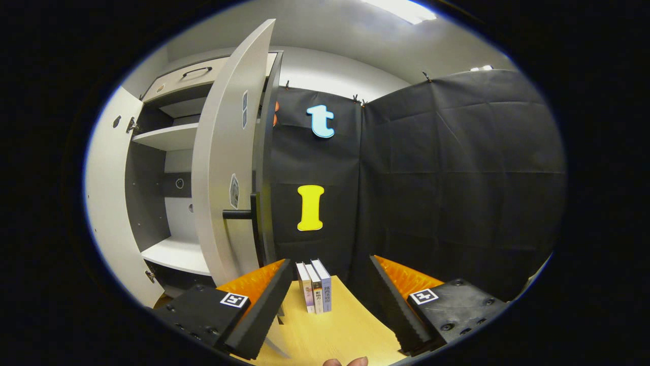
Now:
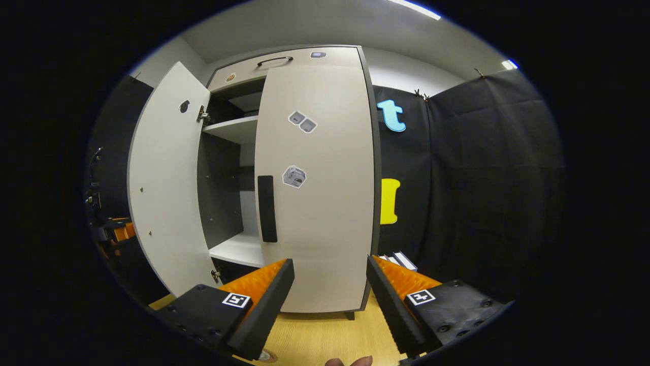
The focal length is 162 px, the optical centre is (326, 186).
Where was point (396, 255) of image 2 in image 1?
[313, 262]
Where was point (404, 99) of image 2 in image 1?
[338, 105]
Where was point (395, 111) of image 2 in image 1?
[326, 116]
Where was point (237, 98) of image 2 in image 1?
[167, 106]
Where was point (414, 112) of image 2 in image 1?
[347, 117]
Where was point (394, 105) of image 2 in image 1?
[326, 111]
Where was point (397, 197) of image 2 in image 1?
[321, 203]
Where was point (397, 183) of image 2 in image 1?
[321, 189]
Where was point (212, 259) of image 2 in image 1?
[146, 262]
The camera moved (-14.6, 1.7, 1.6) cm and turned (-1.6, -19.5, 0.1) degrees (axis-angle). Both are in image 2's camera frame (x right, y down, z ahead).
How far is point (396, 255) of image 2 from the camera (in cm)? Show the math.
In image 1: (313, 262)
Lens distortion: too large to triangulate
Depth ≈ 58.8 cm
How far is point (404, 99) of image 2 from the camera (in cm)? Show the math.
In image 1: (338, 105)
Lens distortion: too large to triangulate
Depth ≈ 98.4 cm
